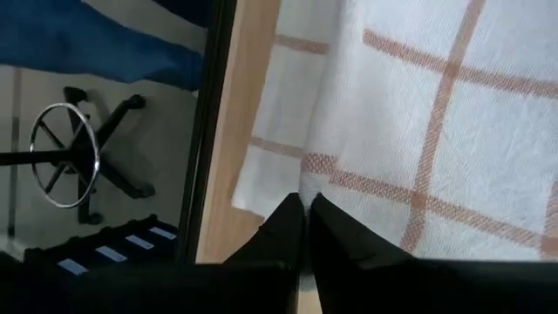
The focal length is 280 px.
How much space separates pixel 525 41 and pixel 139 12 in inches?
52.33

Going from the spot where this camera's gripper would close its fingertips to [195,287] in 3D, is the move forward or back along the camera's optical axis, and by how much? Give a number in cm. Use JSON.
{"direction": "back", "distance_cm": 7.5}

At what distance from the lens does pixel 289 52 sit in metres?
0.178

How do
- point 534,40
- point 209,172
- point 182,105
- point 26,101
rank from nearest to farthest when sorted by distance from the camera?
point 534,40 < point 209,172 < point 182,105 < point 26,101

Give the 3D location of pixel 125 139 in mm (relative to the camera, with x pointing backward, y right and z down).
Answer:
(-1280, -699, -85)

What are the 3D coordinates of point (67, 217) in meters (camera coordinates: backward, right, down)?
(-1.471, -1.110, 0.309)

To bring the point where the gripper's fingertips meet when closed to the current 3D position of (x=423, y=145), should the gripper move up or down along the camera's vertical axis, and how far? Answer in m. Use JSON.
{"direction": "up", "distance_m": 0.026}

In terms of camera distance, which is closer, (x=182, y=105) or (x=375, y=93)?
(x=375, y=93)

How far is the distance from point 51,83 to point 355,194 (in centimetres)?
182.4

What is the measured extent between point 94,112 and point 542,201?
62.70 inches

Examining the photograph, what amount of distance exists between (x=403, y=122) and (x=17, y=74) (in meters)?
2.119

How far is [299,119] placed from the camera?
0.177 meters

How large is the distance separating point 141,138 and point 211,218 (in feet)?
3.865

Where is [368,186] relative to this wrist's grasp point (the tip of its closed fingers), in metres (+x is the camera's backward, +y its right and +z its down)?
(-0.046, 0.039, -0.003)

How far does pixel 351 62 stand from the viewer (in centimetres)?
14.8

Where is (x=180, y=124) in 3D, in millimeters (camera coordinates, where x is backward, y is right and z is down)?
(-1160, -402, -141)

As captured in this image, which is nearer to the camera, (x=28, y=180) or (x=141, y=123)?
(x=141, y=123)

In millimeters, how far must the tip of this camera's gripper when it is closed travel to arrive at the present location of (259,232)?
41

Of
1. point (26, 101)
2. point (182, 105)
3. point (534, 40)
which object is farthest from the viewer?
point (26, 101)

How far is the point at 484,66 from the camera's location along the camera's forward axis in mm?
142

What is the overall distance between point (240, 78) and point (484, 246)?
0.174 m

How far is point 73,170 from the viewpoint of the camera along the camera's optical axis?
1.234 m

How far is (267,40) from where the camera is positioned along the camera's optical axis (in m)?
0.184

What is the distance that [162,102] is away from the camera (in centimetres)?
118.9

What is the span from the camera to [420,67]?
0.149 metres

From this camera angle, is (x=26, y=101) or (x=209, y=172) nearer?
(x=209, y=172)

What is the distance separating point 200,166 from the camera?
211 mm
